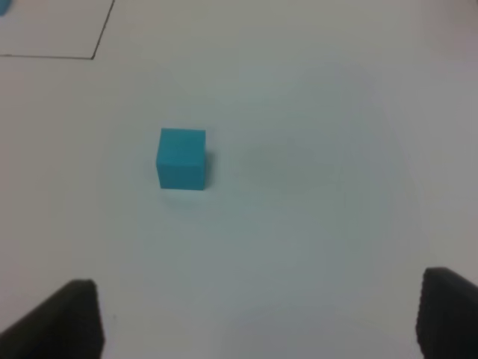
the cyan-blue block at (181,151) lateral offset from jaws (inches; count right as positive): -1.8
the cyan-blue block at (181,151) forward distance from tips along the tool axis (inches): 10.9
